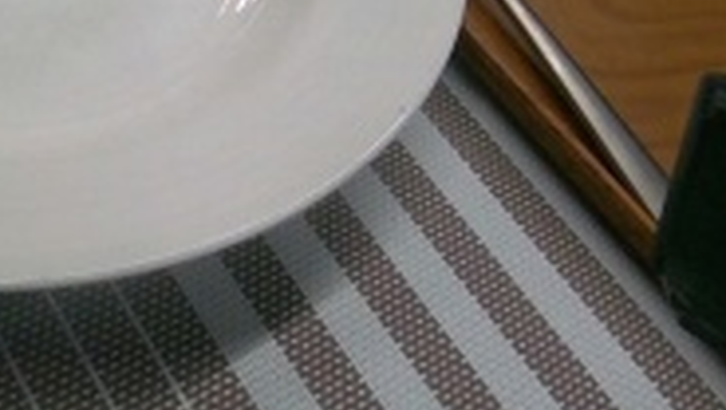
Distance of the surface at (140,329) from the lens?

Approx. 16.8 centimetres.

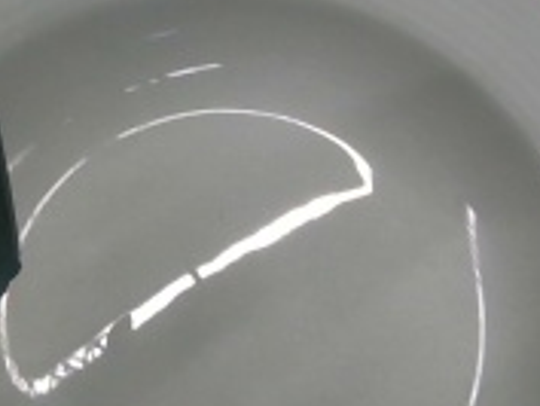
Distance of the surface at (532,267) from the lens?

Approx. 15.2 centimetres.

